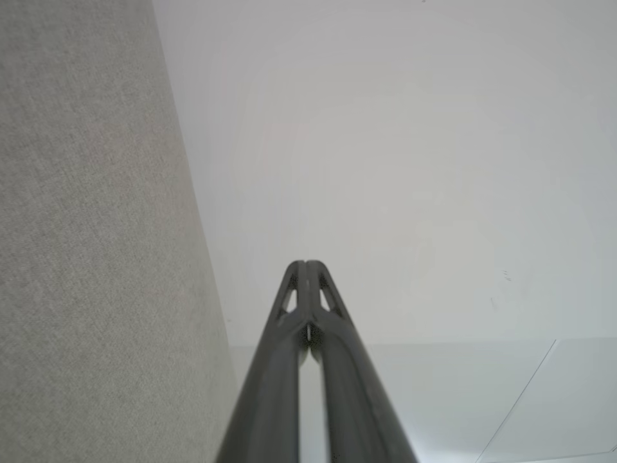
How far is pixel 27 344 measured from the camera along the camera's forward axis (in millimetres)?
148

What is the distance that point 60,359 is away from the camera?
0.538 ft

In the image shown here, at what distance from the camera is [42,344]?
155 millimetres

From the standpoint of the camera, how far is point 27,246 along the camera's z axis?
5.86 inches

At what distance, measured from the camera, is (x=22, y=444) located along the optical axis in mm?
143

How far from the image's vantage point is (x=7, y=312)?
139 mm

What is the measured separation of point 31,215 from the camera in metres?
0.15

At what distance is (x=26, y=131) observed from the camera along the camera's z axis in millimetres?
148
